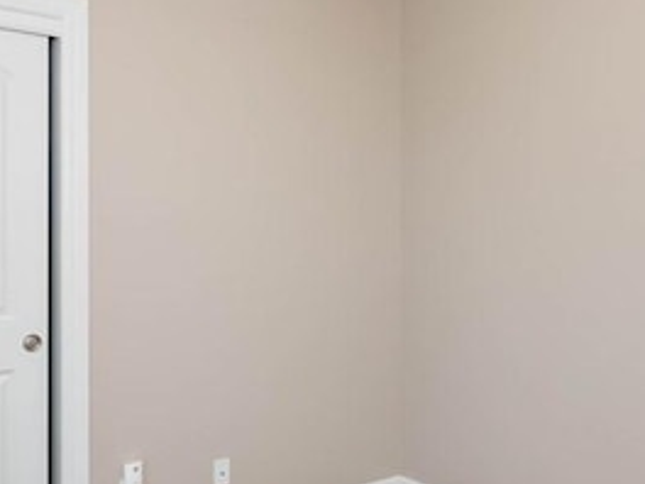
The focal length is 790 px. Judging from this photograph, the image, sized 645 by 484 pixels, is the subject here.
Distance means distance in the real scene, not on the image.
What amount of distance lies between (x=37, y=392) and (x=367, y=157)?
177cm

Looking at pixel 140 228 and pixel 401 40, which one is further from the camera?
pixel 401 40

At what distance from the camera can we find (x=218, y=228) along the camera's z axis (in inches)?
129

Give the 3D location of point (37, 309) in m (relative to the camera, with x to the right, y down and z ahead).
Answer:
(-1.02, 0.25, 2.93)

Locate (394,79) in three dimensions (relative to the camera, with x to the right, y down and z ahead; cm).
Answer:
(36, -80, 386)

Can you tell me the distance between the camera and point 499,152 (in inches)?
132

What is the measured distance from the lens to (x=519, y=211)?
10.7 ft

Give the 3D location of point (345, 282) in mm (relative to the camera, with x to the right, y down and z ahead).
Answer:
(118, 191, 3693)

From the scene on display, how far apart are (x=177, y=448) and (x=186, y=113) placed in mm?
1336

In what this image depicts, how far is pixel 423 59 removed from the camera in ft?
12.3

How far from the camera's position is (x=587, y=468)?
9.73 ft

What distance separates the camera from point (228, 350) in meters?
3.32

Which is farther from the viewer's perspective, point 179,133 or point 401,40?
point 401,40

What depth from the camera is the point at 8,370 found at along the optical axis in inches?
113

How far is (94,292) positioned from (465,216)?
1.61 m

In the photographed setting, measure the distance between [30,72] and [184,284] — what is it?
0.96 meters

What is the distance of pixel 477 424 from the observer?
3459 mm

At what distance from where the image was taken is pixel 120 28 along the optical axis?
120 inches

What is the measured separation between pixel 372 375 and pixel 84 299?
4.79 ft

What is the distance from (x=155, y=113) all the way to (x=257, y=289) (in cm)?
84
